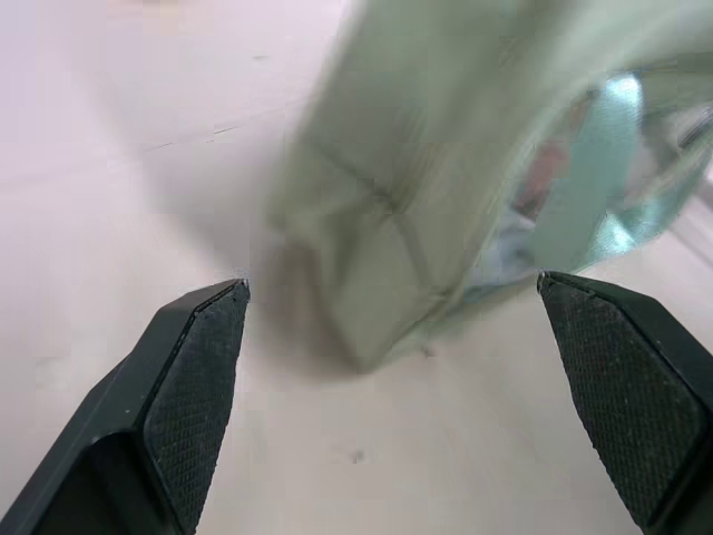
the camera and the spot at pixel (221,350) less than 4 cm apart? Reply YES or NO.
NO
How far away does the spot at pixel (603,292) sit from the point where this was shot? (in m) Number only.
0.081
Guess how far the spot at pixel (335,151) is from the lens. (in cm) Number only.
15.8
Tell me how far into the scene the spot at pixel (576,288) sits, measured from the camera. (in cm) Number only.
9.0
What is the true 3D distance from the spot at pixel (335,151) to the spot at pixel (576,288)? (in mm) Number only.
98
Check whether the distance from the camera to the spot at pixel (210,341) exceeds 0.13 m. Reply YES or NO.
NO
